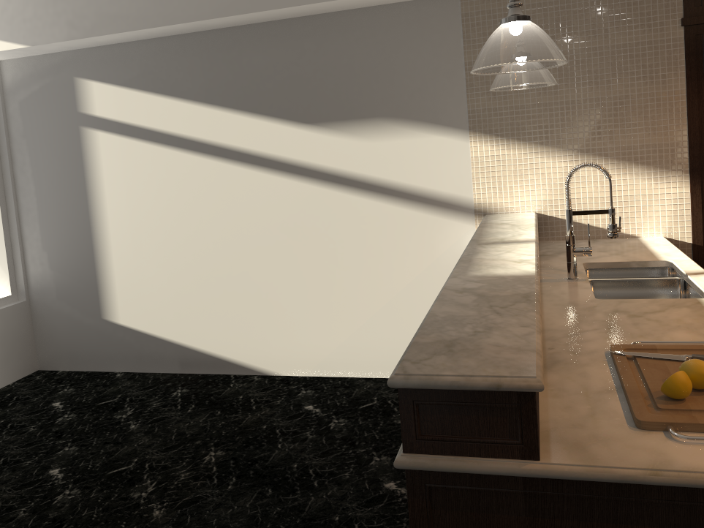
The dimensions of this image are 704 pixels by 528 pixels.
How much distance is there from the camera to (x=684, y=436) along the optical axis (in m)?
1.42

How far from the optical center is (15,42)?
14.7ft

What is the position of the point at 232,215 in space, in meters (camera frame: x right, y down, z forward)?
(-0.85, -0.35, 4.60)

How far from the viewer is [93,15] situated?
14.0 feet

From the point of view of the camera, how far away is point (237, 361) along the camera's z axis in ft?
15.8

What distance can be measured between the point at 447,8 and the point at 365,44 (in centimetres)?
57

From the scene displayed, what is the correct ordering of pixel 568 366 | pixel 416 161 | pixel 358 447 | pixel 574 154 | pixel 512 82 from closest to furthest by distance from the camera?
pixel 568 366 → pixel 512 82 → pixel 358 447 → pixel 574 154 → pixel 416 161

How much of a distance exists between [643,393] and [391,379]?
683mm

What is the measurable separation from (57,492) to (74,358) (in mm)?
2052

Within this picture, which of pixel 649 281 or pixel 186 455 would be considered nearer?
pixel 649 281

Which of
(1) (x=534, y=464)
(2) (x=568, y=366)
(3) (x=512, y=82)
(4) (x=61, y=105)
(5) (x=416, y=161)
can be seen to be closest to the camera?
(1) (x=534, y=464)

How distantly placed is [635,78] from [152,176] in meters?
3.33

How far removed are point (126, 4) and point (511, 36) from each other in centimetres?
314

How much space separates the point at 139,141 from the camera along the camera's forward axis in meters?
4.69

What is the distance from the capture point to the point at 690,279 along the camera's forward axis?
9.29ft

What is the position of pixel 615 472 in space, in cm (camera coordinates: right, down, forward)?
(53, 42, 134)

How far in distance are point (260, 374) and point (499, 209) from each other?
6.84 ft

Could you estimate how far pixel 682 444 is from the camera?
1418 mm

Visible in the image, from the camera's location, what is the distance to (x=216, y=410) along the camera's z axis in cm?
420

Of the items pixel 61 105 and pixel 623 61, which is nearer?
pixel 623 61

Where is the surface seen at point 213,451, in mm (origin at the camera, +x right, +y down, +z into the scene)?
(-760, 1020, 3641)

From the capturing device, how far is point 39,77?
482 centimetres

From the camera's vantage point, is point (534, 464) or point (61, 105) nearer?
point (534, 464)
